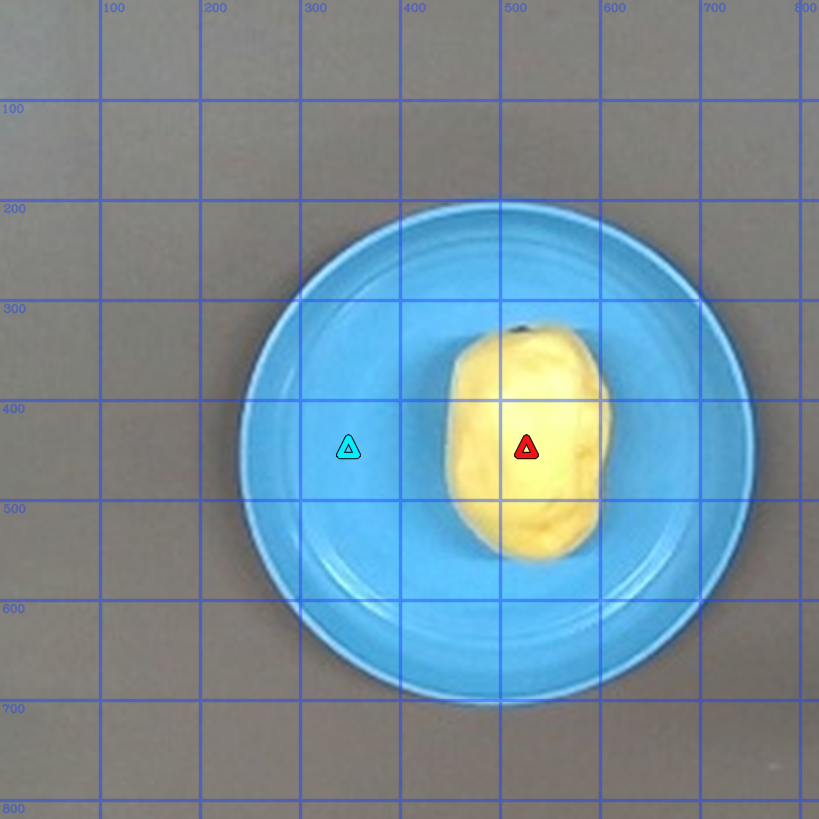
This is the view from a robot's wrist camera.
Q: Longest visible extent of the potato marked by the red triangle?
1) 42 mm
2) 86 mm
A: 2
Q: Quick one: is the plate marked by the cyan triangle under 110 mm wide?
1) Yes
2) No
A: 2
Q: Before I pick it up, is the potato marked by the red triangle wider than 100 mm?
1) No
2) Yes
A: 1
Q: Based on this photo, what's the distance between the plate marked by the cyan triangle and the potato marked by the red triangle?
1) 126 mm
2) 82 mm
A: 2
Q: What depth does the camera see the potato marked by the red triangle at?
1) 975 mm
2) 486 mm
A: 2
